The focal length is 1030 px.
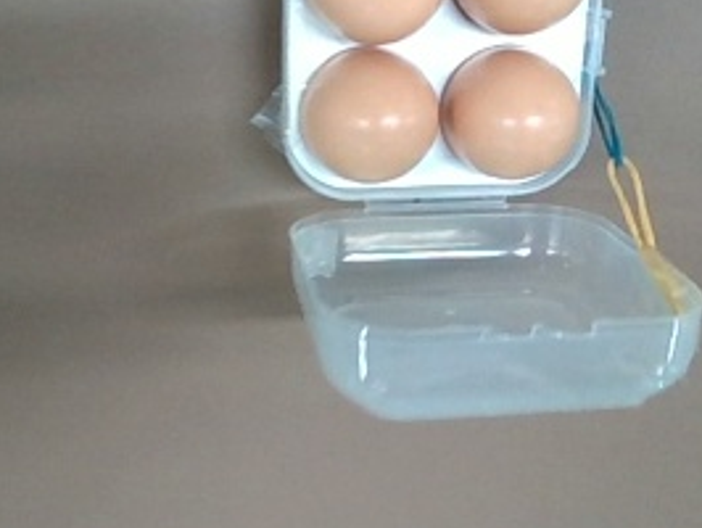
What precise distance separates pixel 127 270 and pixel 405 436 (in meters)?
0.13

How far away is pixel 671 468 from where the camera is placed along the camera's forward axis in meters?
0.44

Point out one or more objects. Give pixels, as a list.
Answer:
- lid [497,315]

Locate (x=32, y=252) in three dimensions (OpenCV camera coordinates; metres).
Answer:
(-0.113, -0.004, 0.359)

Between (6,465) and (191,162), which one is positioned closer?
(191,162)

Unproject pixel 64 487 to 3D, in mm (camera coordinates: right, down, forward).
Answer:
(-112, 87, 396)

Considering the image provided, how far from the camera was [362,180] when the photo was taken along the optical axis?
0.32 m

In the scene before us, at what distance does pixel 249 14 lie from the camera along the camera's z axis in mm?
341

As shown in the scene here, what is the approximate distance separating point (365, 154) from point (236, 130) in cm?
6.3

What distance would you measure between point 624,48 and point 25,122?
212mm

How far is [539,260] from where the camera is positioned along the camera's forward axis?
12.33 inches

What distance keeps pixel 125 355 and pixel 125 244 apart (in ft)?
0.14

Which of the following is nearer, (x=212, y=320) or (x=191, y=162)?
(x=191, y=162)

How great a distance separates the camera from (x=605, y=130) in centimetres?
37.3

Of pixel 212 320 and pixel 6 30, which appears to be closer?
pixel 6 30

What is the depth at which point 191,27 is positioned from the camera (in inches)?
13.37

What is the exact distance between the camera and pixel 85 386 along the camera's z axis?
1.252 ft

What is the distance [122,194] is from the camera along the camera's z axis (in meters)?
0.36
